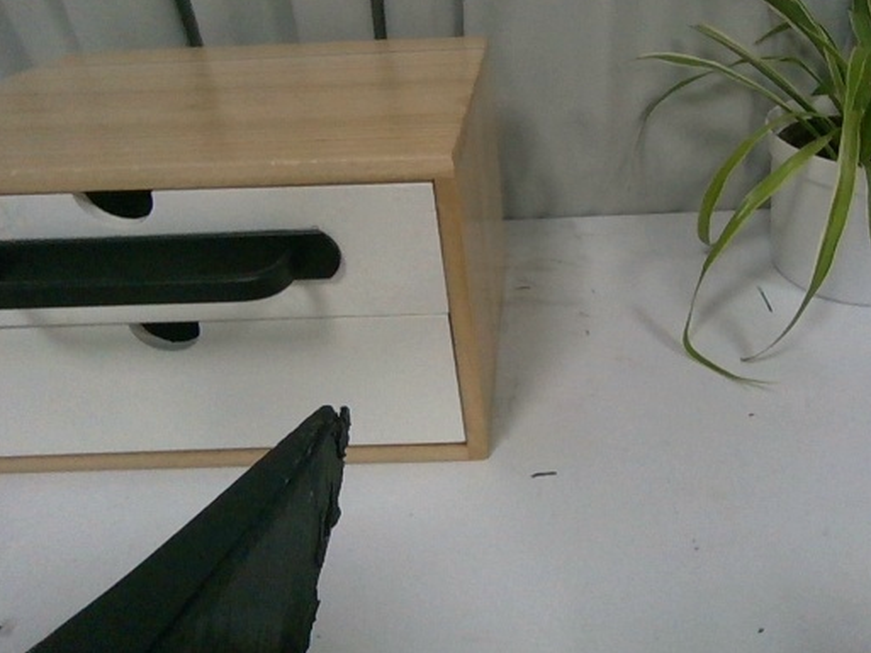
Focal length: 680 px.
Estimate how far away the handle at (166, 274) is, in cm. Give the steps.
Real size ≈ 3.5 cm
Edge pixels: (165, 236), (168, 303)
Size in the image = √((168 − 165)² + (303 − 236)²) = 67 px
Depth = focal length × real size ÷ size in the image = 680 × 3.5 ÷ 67 = 35.5 cm
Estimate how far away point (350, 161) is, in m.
0.334
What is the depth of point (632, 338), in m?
0.565
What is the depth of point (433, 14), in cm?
60.2
